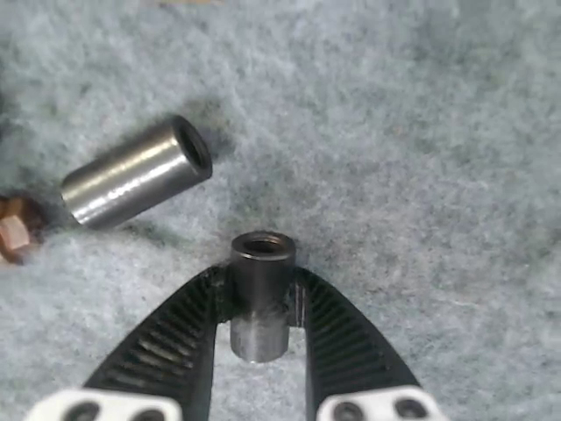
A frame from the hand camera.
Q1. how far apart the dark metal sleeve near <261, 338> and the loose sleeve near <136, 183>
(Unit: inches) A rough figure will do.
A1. about 2 in

